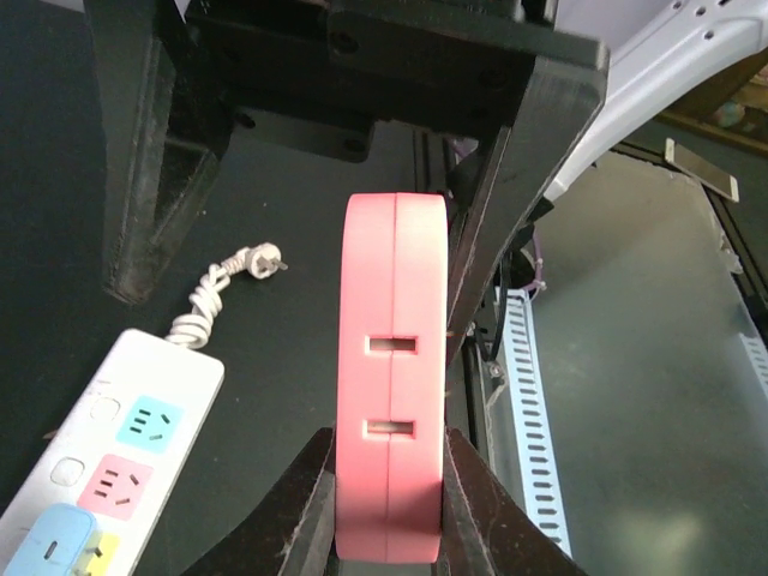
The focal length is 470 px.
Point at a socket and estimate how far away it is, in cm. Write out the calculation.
Pixel: (153, 419)
Opposite edges: (129, 414), (172, 436)
Size in pixels = sqrt((172 - 129)^2 + (436 - 414)^2) = 48 px
Actual size ≈ 3.2 cm
Distance from the camera = focal length * actual size / size in pixels = 470 * 3.2 / 48 = 31.3 cm
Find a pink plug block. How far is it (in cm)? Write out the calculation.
Pixel: (115, 486)
Opposite edges: (92, 476), (139, 497)
Size in pixels = sqrt((139 - 92)^2 + (497 - 476)^2) = 51 px
Actual size ≈ 3.2 cm
Distance from the camera = focal length * actual size / size in pixels = 470 * 3.2 / 51 = 29.5 cm
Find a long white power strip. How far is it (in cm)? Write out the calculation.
Pixel: (113, 461)
Opposite edges: (53, 439), (168, 495)
Size in pixels = sqrt((168 - 53)^2 + (495 - 439)^2) = 128 px
Actual size ≈ 8.0 cm
Distance from the camera = focal length * actual size / size in pixels = 470 * 8.0 / 128 = 29.4 cm
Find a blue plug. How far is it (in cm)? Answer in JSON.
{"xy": [60, 545], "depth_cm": 24.0}
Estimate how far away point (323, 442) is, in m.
0.085
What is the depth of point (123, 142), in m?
0.111
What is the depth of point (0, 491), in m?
0.299
